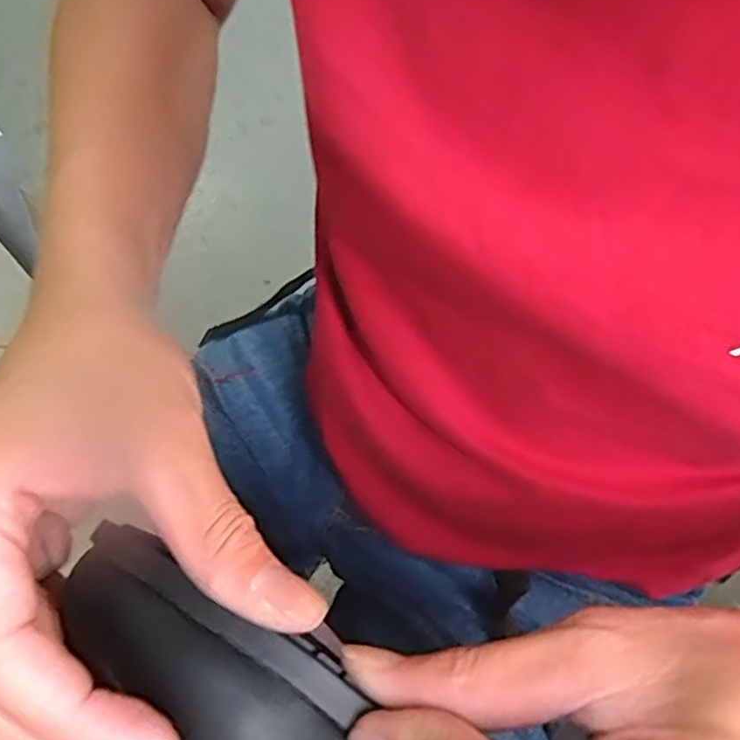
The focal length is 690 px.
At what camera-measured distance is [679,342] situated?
0.748 feet

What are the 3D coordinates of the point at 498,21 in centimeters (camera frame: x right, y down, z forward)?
(3.8, -10.4, 20.5)

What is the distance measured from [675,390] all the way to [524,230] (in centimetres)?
7.8

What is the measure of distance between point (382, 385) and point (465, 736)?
19.8 centimetres

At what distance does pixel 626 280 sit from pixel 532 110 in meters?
0.061

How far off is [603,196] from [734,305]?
0.163 feet

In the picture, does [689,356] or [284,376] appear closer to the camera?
[689,356]

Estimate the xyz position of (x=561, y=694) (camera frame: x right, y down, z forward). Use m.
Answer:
(0.047, 0.080, 0.178)

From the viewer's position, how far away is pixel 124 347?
8.24 inches

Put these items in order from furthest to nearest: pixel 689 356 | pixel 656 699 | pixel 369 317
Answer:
pixel 369 317 > pixel 689 356 > pixel 656 699

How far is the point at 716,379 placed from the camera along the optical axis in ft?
0.770

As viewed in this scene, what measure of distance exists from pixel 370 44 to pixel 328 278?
5.00 inches

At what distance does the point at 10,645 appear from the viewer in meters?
0.165

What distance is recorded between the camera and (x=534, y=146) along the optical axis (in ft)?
0.718

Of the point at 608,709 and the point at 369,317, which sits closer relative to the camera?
the point at 608,709

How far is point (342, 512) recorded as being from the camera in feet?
1.528

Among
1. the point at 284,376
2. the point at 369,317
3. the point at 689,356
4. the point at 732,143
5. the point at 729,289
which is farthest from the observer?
the point at 284,376

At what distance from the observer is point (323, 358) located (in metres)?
0.370

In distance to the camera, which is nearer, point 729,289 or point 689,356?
point 729,289

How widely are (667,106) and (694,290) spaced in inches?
2.17

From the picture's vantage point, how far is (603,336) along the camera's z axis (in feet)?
0.788

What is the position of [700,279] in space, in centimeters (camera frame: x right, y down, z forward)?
(9.7, -2.7, 21.1)

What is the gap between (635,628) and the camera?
18.1 cm
